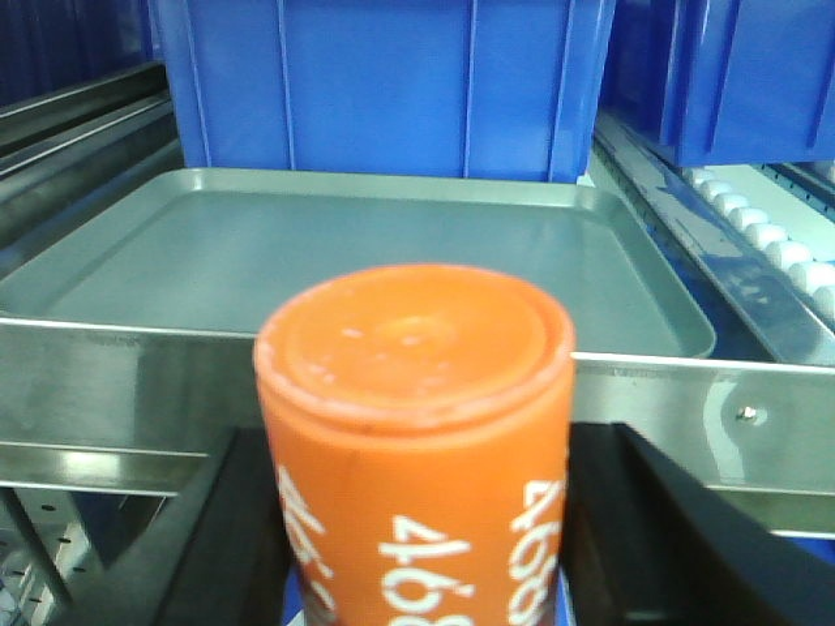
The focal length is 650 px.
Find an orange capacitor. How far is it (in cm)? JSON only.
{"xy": [416, 406], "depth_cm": 7.5}
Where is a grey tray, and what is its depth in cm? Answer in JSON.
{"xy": [354, 254], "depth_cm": 41.6}
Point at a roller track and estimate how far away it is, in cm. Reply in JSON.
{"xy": [771, 241], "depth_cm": 48.0}
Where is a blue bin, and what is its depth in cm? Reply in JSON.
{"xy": [379, 85], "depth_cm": 48.9}
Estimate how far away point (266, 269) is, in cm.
39.5
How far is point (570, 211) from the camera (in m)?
0.49
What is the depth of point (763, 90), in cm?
60.7
